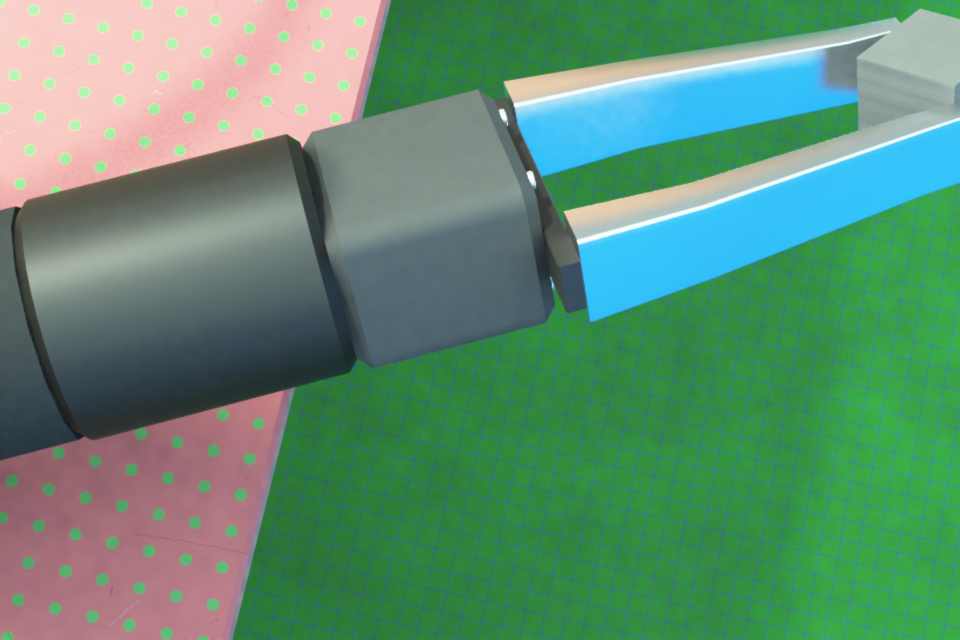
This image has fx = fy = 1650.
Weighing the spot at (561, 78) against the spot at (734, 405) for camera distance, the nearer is the spot at (561, 78).
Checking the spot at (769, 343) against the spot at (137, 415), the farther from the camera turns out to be the spot at (769, 343).
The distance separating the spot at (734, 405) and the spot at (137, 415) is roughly 80.3cm.
